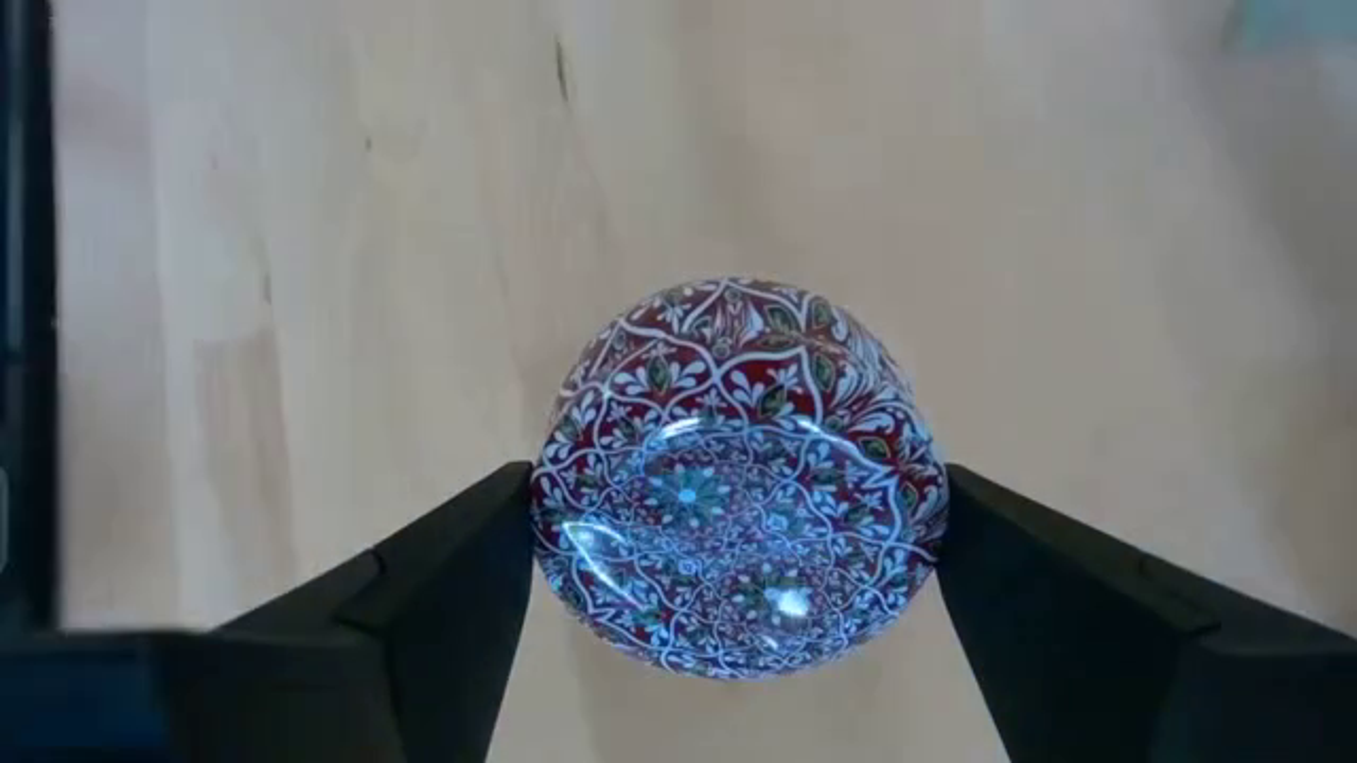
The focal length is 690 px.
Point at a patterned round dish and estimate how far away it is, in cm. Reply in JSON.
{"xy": [743, 480], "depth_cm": 9.5}
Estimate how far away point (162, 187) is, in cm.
29.7
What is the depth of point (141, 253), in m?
0.290
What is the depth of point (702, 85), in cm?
28.6
